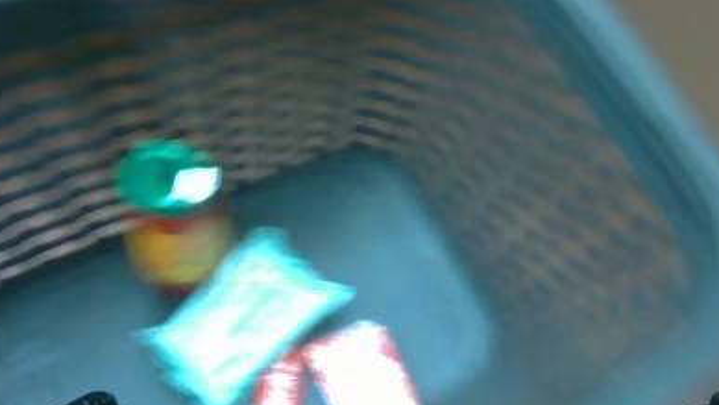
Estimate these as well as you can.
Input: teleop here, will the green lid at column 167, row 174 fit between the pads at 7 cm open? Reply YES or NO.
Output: YES
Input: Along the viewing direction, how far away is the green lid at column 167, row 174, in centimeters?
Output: About 32.2 cm
